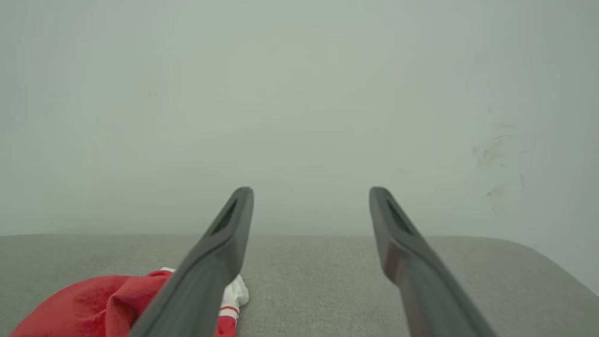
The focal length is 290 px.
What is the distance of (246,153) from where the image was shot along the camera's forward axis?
2.203 feet

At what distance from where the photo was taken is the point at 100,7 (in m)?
0.619

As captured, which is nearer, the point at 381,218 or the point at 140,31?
the point at 381,218

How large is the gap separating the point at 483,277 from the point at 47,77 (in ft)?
3.160

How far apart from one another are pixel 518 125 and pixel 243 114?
0.590 metres

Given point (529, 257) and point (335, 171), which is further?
point (335, 171)

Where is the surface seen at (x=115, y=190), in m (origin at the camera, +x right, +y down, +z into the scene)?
(-0.468, 0.056, 0.736)

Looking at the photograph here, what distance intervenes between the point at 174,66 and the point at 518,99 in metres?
0.730

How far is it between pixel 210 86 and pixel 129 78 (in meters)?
0.188

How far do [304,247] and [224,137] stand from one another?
0.334 meters

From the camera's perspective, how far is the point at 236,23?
60.0 centimetres

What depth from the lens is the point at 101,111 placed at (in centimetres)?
68.2

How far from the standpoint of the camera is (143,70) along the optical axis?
0.645 m

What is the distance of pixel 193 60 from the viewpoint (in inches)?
24.76

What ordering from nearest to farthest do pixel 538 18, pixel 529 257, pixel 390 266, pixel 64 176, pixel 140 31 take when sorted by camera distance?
pixel 390 266 → pixel 529 257 → pixel 538 18 → pixel 140 31 → pixel 64 176

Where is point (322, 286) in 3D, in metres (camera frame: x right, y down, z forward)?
(0.029, 0.152, 0.362)

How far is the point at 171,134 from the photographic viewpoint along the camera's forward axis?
0.679 m

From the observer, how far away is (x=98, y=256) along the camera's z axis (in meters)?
0.464

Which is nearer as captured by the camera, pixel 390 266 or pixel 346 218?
pixel 390 266

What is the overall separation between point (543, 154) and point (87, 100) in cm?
103.7

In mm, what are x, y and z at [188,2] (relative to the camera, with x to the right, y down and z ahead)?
(-227, -340, 598)

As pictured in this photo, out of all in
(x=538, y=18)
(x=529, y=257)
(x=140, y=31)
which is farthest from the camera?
(x=140, y=31)

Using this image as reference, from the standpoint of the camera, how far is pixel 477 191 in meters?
0.637
